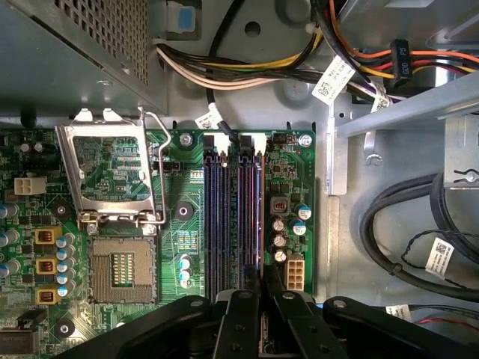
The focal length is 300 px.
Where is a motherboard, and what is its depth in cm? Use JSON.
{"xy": [179, 217], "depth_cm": 18.1}
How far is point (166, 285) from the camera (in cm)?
18.4
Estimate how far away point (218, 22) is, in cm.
18.5
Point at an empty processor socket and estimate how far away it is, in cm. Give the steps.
Pixel: (120, 268)
Edge pixels: (122, 238), (122, 302)
Size in the image = 302 - 238 = 64 px
Actual size ≈ 4.1 cm
Depth = focal length × actual size / size in the image = 300 × 4.1 / 64 = 19.2 cm
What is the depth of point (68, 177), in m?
0.163
